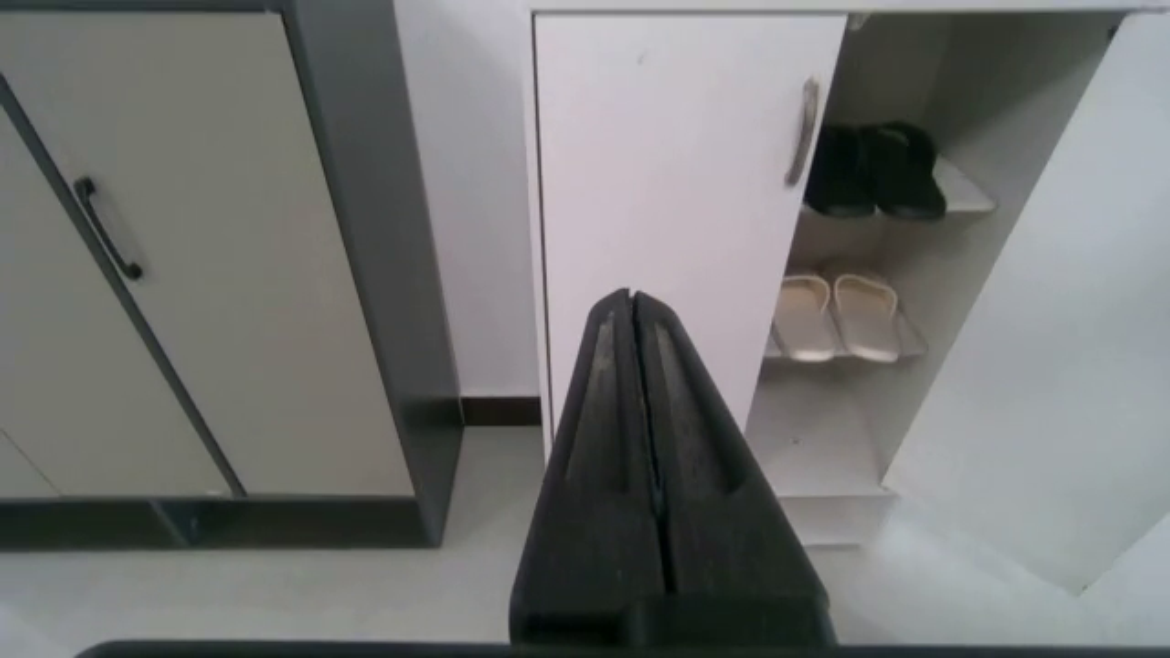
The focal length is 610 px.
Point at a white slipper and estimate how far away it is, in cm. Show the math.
Position in the image: (863, 295)
Edges: (835, 316), (897, 312)
Span in the image = √((897 - 835)² + (316 - 312)²) = 62 px
Real span ≈ 8.4 cm
Distance = focal length × real span / span in the image = 610 × 8.4 / 62 = 82.6 cm
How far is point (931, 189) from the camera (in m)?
0.618
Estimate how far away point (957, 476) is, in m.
0.751
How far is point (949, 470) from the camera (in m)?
0.754
